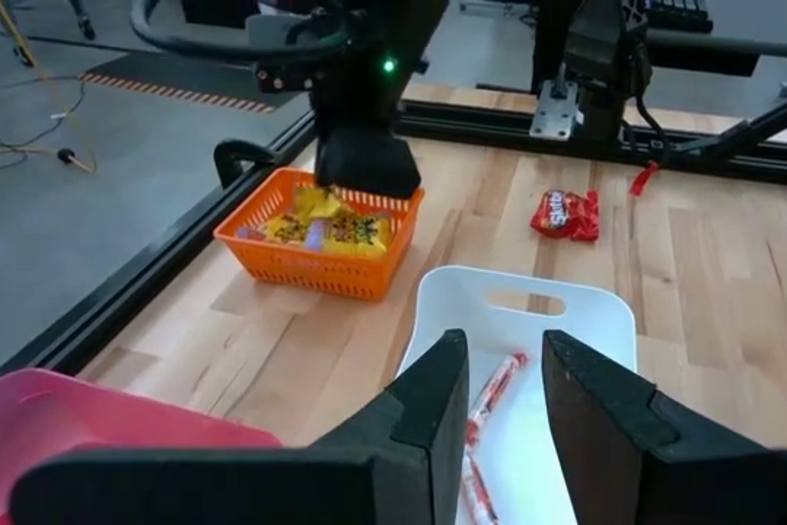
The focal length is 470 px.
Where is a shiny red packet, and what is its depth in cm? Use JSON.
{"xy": [567, 212], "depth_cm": 47.7}
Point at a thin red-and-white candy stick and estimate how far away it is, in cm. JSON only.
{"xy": [486, 401], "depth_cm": 32.1}
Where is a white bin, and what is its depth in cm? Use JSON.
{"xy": [515, 452], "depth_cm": 30.3}
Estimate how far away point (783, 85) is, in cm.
270.7
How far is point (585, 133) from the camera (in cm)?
58.4
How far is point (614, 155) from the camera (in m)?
0.58
